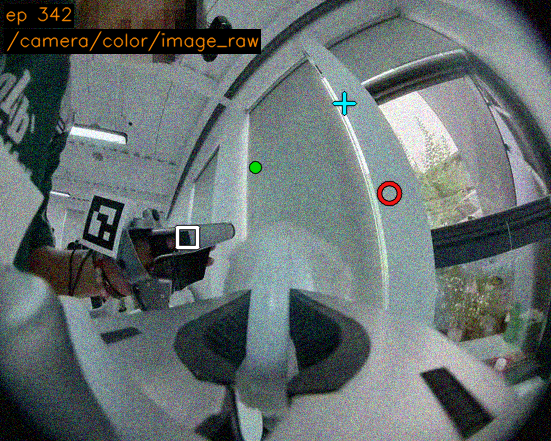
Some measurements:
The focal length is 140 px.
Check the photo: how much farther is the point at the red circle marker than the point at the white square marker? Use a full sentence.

With the point at the white square marker set to zero depth, the point at the red circle marker sits at 82 millimeters.

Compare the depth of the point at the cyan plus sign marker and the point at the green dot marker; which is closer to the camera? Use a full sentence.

For the point at the cyan plus sign marker versus the point at the green dot marker, closer to the camera is the point at the cyan plus sign marker.

